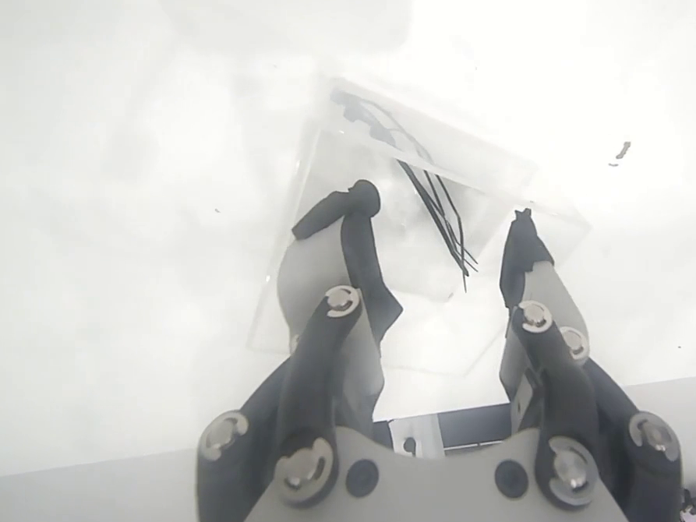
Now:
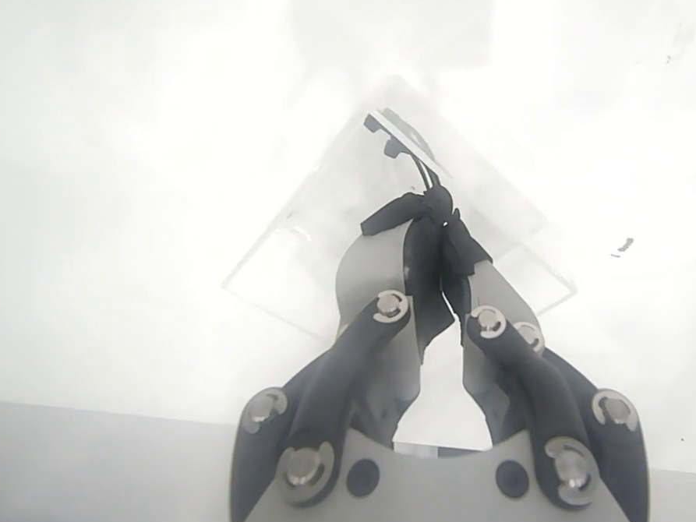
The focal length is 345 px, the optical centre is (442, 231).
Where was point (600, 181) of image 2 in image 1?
[594, 80]
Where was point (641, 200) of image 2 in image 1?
[635, 96]
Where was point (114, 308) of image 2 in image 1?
[41, 337]
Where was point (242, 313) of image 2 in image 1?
[208, 311]
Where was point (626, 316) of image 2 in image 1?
[624, 231]
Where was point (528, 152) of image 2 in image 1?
[516, 53]
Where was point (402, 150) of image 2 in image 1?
moved
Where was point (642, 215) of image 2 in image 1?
[637, 113]
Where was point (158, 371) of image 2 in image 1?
[117, 402]
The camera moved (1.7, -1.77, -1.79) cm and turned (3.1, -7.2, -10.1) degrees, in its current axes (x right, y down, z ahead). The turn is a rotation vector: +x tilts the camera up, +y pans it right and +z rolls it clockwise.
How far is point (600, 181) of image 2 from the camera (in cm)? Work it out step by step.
Same point in image 1: (594, 80)
Lens distortion: small
Corrected for the turn = (594, 80) rotated by (-3.1, 7.2, 10.1) degrees = (670, 126)
Shift in x = 670 - 600 = 70 px
Pixels from centre = 670 - 442 = 228 px
Depth = (focal length * move right - pixels from centre * move ahead) / shift = (345 * 1.7 - 228 * (-1.79)) / 70 = (586.5 - (-408.12)) / 70 = 994.62 / 70 = 14.2 cm
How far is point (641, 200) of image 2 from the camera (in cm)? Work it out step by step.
Same point in image 1: (635, 96)
Lens distortion: small
Corrected for the turn = (635, 96) rotated by (-3.1, 7.2, 10.1) degrees = (714, 148)
Shift in x = 714 - 641 = 73 px
Pixels from centre = 714 - 442 = 272 px
Depth = (focal length * move right - pixels from centre * move ahead) / shift = (345 * 1.7 - 272 * (-1.79)) / 73 = (586.5 - (-486.88)) / 73 = 1073.38 / 73 = 14.7 cm
